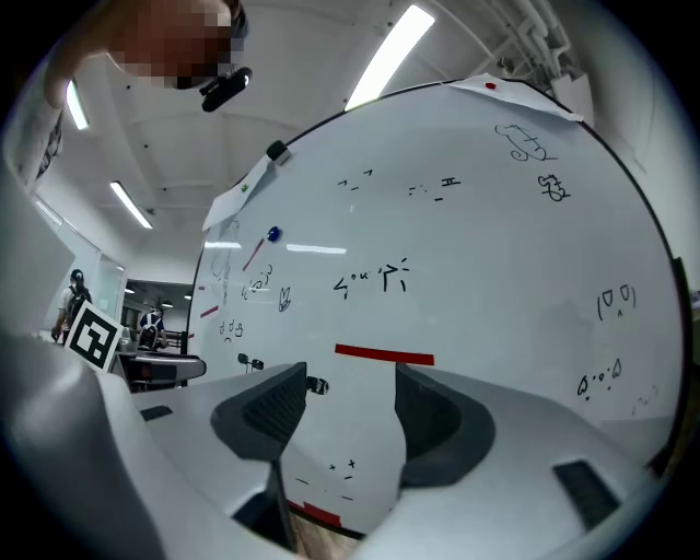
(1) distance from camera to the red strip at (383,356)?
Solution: approximately 158 millimetres
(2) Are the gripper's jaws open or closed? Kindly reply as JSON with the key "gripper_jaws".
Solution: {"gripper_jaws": "open"}
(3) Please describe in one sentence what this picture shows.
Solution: A fisheye view past a gripper with dark jaws shows a large whiteboard bearing small black doodles and red strips, in a bright room with people in the background.
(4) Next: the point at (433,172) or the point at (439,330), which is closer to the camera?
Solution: the point at (439,330)
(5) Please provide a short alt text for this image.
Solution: A gripper faces a whiteboard covered with scattered doodles.
